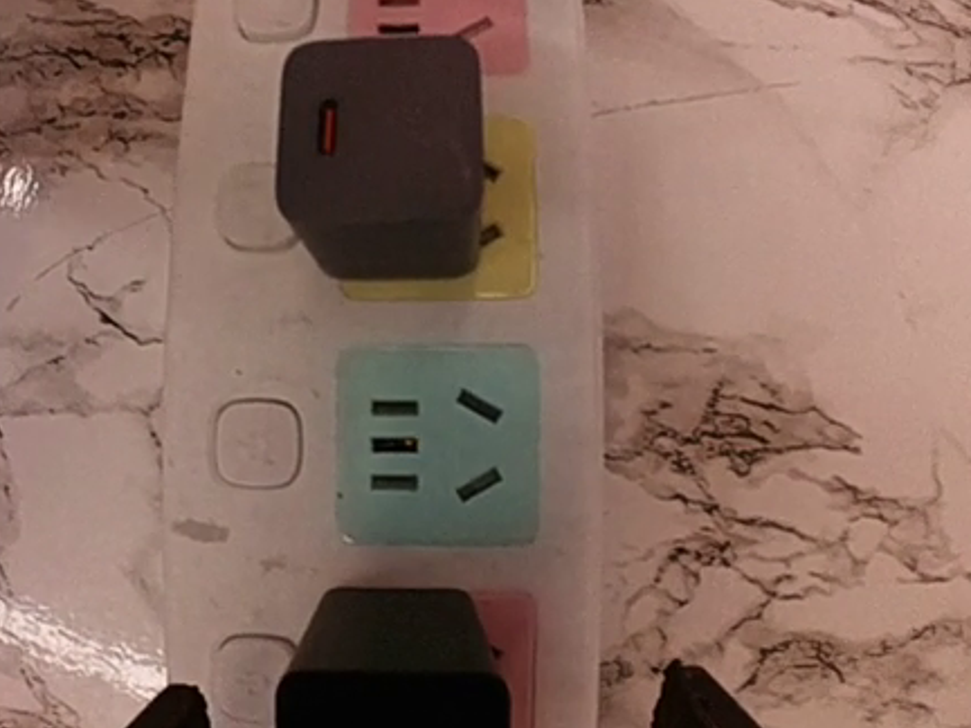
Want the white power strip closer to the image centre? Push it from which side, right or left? left
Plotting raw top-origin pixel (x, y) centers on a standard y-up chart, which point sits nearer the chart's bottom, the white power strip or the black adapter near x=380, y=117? the black adapter
